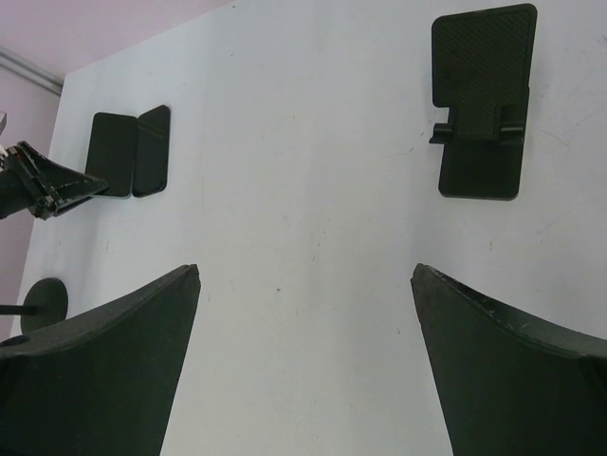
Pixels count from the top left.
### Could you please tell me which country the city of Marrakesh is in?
Morocco

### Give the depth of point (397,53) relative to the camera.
Depth: 43.1 centimetres.

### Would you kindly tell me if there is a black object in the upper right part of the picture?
Yes, there is a black object in the upper right part of the picture.

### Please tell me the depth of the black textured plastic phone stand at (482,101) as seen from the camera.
It's roughly 28.2 centimetres from the lens.

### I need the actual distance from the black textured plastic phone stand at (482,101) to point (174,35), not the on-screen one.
Approximately 57.4 centimetres.

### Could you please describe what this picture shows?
The picture shows a white tabletop seen from above, with a black stand-like object at the upper right, another black object at the upper left beside a dark gripper-like tool, and two large dark gripper fingers in the foreground.

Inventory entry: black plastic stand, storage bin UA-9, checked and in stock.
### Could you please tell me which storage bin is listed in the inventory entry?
The listed storage bin is UA-9.

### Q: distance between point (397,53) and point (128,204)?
About 46.4 centimetres.

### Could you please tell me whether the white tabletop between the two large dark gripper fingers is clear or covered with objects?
The tabletop between the gripper fingers is clear.

